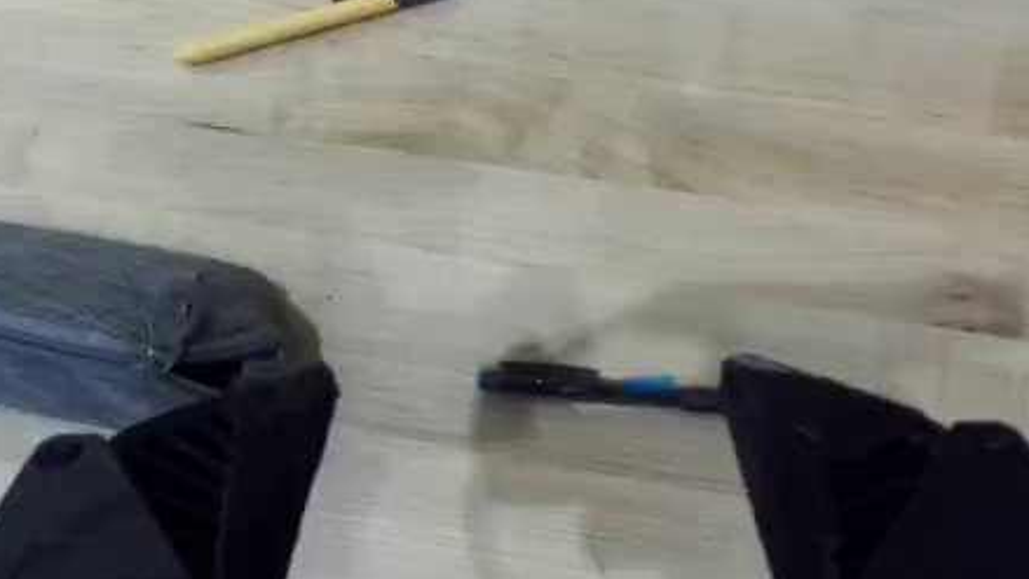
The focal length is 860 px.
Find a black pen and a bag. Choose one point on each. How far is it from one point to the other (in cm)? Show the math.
Black pen: pixel (596, 383), depth ≈ 39.5 cm
Bag: pixel (19, 312), depth ≈ 33.3 cm
Gap in the image plane ≈ 23.1 cm
Depth gap = 39.5 − 33.3 = 6.2 cm
Distance = √(gap in the image plane² + depth gap²) = √(23.1² + 6.2²) = 23.9 cm
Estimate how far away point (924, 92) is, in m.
0.392
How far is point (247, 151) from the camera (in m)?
0.421
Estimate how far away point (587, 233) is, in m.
0.403
